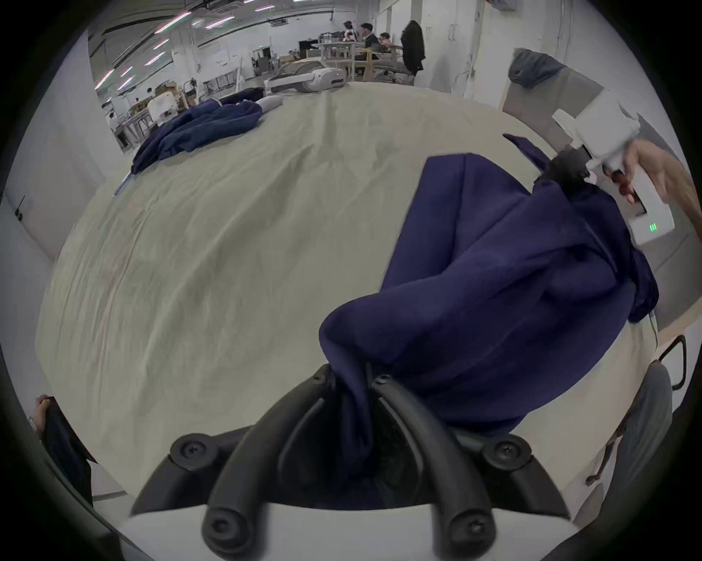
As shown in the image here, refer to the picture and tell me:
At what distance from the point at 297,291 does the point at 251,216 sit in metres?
0.095

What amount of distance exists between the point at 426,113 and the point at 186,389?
0.581 m

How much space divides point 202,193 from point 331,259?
0.199 m

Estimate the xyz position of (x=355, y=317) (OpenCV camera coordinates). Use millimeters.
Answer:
(2, 20, 111)

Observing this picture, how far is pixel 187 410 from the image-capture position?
96mm

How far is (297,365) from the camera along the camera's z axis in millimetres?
118

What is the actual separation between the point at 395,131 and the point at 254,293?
30.8 centimetres

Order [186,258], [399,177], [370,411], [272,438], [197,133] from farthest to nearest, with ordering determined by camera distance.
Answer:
[197,133], [399,177], [186,258], [370,411], [272,438]

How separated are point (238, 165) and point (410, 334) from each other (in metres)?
0.283

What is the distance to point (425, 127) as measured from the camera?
0.287 m

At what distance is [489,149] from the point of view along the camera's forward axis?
270 mm

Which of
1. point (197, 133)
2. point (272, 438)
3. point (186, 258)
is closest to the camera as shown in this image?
point (272, 438)

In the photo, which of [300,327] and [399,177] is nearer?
[300,327]

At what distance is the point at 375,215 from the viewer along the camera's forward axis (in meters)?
0.176

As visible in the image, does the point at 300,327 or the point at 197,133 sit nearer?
the point at 300,327

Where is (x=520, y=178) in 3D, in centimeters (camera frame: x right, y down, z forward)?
(26.8, -16.4, 23.1)

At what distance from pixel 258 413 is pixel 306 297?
3.26 inches

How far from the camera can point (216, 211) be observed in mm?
182

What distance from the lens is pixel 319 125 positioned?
27.9 cm

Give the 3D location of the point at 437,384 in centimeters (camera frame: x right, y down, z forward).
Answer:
(5.2, 6.2, 10.9)

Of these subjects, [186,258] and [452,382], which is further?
[186,258]

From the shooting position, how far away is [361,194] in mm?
189

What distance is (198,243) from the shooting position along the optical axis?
0.532 ft
